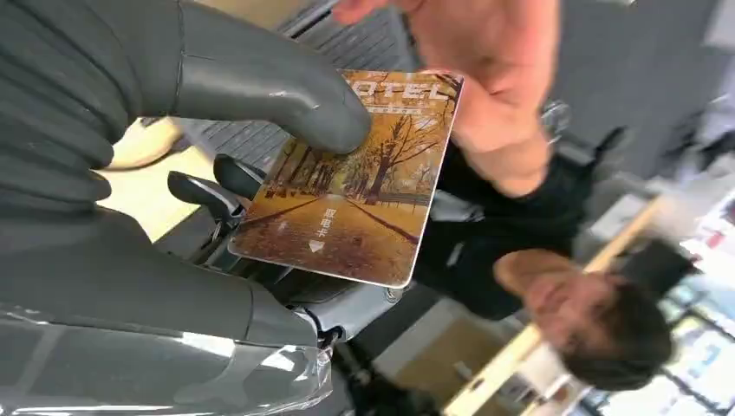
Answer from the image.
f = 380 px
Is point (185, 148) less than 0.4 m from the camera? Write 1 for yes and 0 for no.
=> 0
